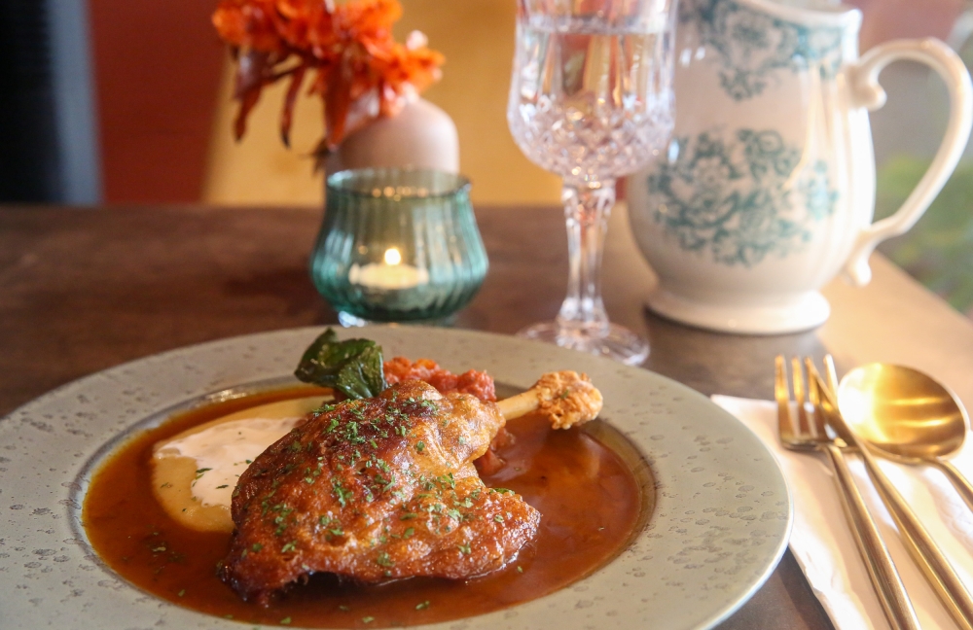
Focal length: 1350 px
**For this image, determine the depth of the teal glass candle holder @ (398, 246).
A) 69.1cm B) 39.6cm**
A)

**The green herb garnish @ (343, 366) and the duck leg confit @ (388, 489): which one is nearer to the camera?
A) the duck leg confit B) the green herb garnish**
A)

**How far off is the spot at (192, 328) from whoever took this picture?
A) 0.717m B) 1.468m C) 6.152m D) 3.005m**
A)

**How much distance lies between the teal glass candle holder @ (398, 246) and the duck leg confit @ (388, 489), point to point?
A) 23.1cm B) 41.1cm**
A)

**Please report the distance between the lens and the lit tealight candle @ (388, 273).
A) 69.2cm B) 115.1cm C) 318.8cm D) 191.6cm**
A)

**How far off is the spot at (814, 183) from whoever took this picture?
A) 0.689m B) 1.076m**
A)

